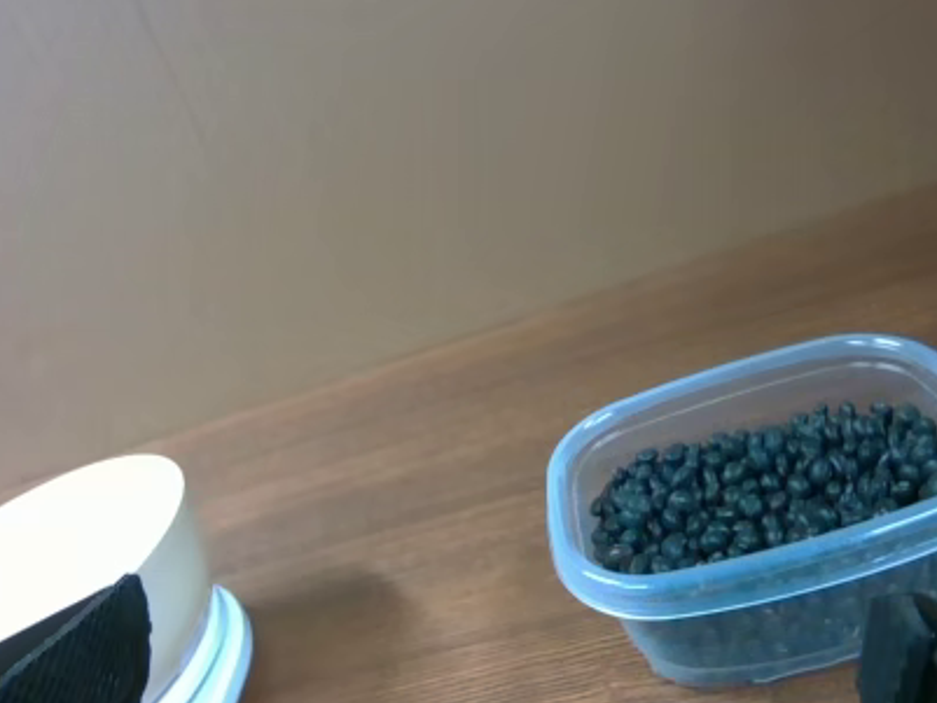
What depth would a depth sensor at the camera report for the white bowl near column 96, row 526?
=> Looks like 40.1 cm.
From the jaws, how far left or right is the white bowl near column 96, row 526?
=> Close to 22.6 cm left.
